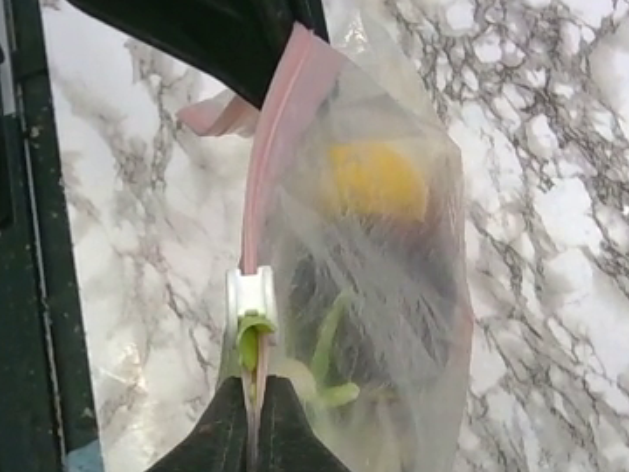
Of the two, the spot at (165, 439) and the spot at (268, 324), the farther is the spot at (165, 439).
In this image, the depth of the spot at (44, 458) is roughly 18 inches.
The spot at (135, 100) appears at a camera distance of 23 inches.
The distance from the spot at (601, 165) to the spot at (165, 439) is 15 inches.
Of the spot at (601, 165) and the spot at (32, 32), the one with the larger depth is the spot at (32, 32).
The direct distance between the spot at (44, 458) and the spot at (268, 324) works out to 15 inches.
